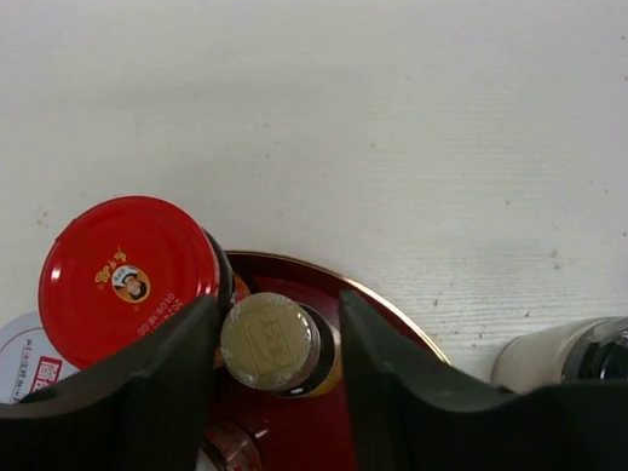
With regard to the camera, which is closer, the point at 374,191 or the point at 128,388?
the point at 128,388

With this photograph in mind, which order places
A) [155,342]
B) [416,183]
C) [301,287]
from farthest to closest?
[416,183], [301,287], [155,342]

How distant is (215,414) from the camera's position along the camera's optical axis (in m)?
0.28

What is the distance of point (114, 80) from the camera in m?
0.35

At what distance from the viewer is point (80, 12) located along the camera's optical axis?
376 mm

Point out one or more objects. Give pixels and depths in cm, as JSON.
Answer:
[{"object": "slim bottle", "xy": [271, 342], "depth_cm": 14.0}]

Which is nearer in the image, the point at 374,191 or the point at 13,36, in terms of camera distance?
the point at 374,191

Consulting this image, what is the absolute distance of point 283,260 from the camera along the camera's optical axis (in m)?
0.28

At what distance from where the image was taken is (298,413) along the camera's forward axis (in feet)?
0.90

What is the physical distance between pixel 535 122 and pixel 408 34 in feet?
0.36

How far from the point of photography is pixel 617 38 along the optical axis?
0.34 metres

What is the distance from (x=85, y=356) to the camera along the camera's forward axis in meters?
0.16

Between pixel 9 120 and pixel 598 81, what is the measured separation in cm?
42.5

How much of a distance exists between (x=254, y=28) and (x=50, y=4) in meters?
0.18

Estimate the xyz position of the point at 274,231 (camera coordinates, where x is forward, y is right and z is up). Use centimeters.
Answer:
(31.1, -2.6, 0.2)

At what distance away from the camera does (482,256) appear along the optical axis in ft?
0.98

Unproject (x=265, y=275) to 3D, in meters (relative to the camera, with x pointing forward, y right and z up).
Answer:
(0.291, -0.030, -0.025)

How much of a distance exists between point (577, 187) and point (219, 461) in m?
0.27
